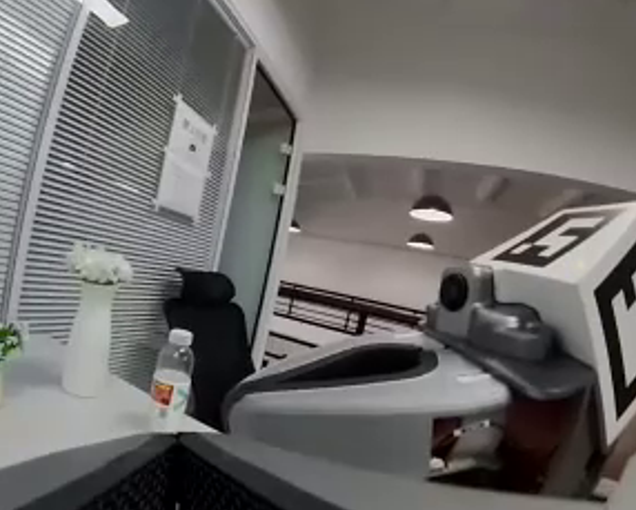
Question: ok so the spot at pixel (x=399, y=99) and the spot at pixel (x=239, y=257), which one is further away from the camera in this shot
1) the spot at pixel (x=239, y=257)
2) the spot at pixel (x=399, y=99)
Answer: 2

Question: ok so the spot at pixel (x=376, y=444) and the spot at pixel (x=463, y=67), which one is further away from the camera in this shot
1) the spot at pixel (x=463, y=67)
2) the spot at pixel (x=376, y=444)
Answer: 1

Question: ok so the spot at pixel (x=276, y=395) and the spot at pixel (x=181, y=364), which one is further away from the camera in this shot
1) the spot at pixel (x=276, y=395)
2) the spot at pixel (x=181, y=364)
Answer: 2

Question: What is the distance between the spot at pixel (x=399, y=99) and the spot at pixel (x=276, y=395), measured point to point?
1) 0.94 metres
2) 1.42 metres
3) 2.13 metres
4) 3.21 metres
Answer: 4

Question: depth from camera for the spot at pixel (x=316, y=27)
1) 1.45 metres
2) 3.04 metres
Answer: 2

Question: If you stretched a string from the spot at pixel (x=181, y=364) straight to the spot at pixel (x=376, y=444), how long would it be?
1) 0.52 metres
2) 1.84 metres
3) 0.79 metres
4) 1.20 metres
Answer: 1

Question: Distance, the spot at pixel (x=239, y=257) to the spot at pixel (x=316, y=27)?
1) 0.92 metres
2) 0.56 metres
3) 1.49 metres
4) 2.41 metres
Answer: 4

